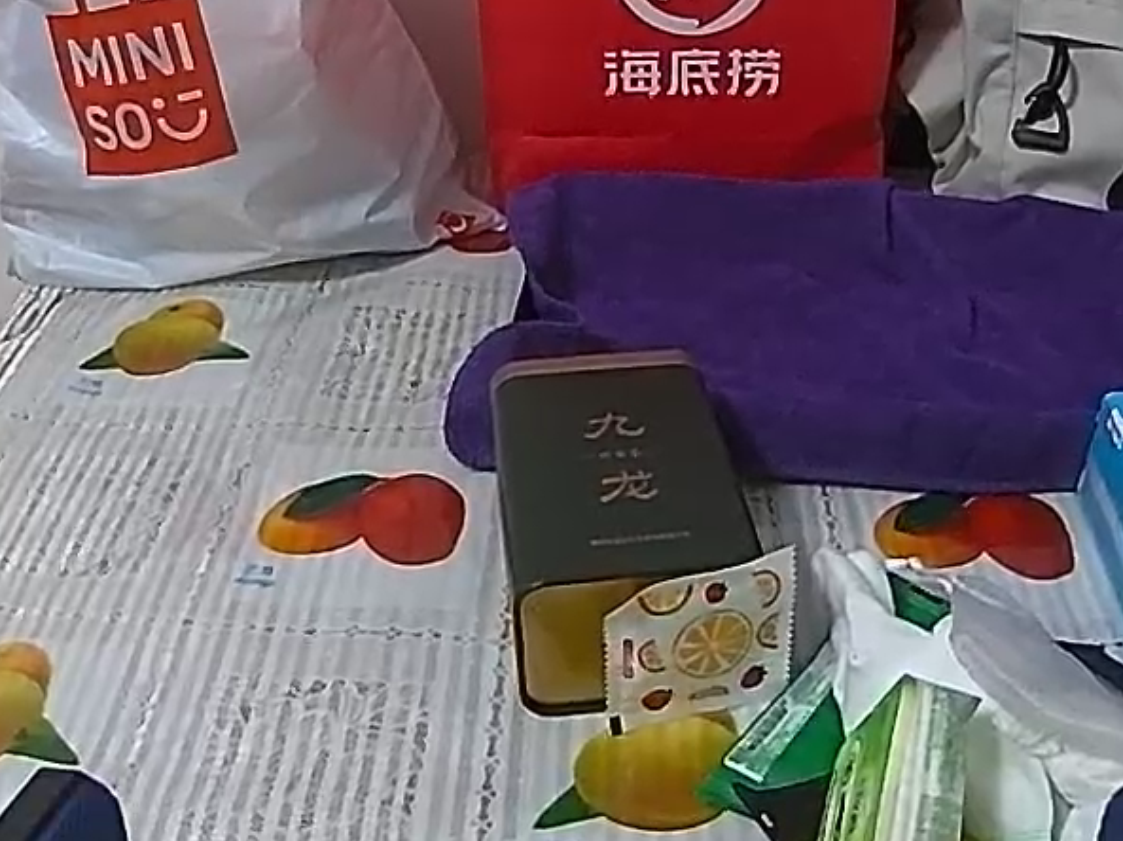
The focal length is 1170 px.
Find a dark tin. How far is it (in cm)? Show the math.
Location: (618, 518)
Edges: (503, 542), (752, 517)
Size in the image = sqrt((752 - 503)^2 + (542 - 517)^2) = 250 px
True size: about 8.0 cm
Distance from the camera = focal length * true size / size in the image = 1170 * 8.0 / 250 = 37.4 cm
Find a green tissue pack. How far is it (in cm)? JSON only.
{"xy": [892, 840], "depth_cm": 26.6}
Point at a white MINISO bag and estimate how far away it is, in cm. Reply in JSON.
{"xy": [163, 25], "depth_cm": 48.5}
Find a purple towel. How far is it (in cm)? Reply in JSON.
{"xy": [845, 328], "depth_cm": 56.2}
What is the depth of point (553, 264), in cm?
56.9
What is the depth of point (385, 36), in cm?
57.2
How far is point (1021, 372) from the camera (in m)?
0.53
